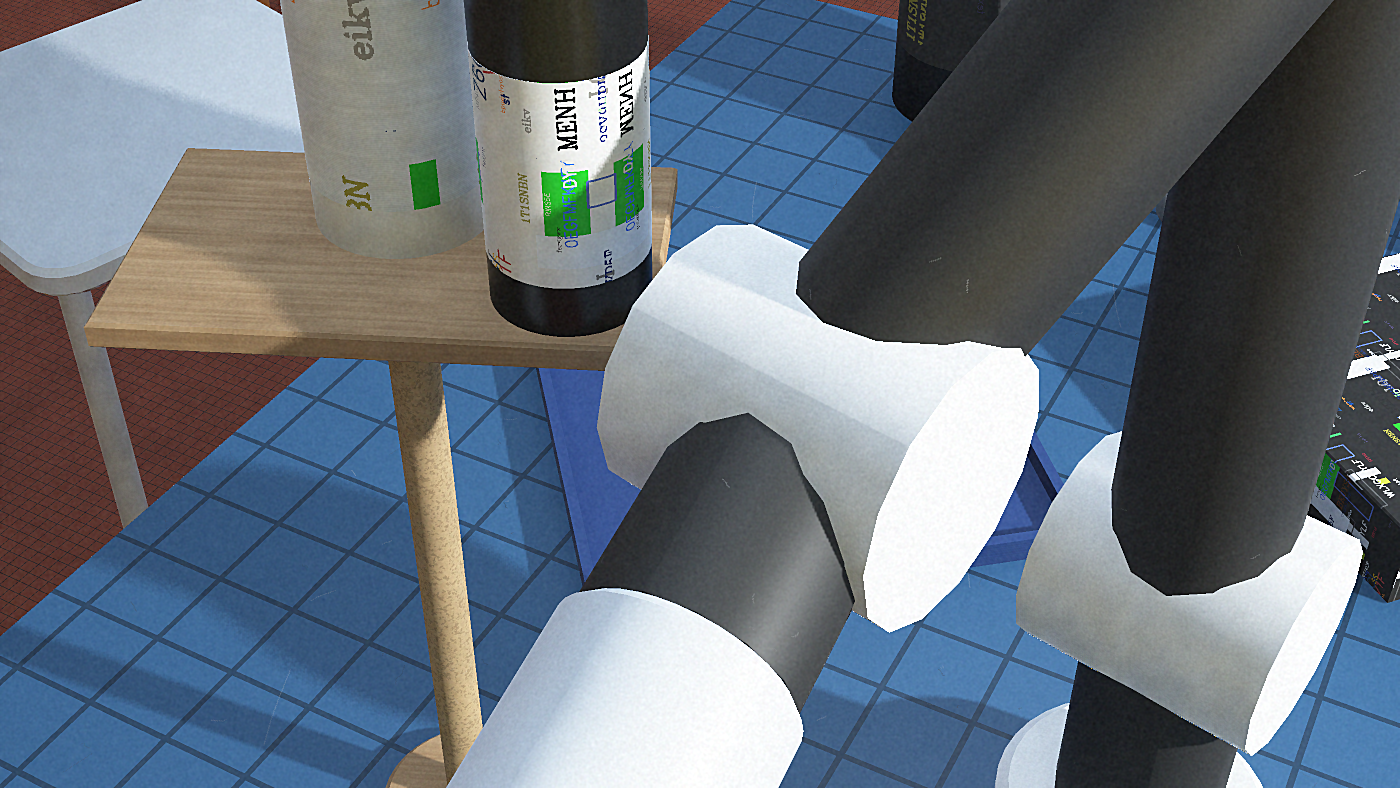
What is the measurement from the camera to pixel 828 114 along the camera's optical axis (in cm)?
100.7

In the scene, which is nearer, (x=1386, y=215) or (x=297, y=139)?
(x=1386, y=215)

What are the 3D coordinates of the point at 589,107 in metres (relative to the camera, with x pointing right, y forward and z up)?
(-0.025, 0.400, 0.066)

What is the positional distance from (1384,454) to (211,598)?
0.483 m

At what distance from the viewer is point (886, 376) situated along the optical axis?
1.207 ft

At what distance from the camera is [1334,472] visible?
71.8 cm

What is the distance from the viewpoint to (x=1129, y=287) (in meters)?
0.875

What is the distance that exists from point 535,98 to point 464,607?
8.43 inches

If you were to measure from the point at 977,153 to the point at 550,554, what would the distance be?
1.300 ft

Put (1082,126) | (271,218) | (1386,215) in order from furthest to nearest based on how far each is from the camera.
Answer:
(271,218) → (1386,215) → (1082,126)

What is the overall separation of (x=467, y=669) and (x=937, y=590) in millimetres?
219

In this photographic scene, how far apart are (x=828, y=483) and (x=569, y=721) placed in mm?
75

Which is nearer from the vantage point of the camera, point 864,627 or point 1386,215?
point 1386,215

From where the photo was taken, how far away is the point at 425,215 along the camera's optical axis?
45.9 centimetres

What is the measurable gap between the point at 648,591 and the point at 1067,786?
10.69 inches

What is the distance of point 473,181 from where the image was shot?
1.523ft

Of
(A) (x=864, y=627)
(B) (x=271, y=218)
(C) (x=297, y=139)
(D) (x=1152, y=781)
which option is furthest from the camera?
(C) (x=297, y=139)

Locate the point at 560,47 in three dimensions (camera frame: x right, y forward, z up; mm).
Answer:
(-31, 389, 77)

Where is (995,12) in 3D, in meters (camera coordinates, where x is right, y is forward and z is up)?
(0.159, 0.939, 0.205)

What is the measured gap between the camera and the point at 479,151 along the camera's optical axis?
0.420 m

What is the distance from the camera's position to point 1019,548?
71.9 centimetres

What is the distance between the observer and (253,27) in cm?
186.9
